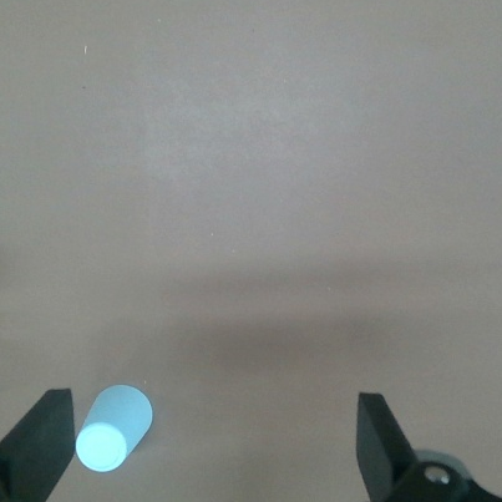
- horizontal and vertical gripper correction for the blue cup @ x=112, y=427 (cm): 13.8 to the left and 19.9 down
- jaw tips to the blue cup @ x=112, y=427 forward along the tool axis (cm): 33.9
